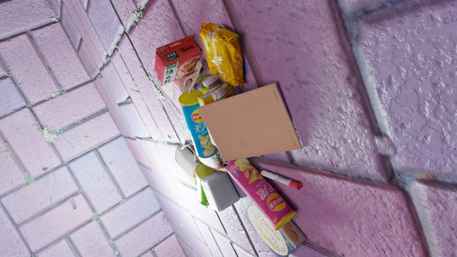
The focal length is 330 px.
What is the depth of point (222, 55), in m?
0.692
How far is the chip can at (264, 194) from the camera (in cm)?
87.1
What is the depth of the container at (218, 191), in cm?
113.1
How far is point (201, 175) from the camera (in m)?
1.230
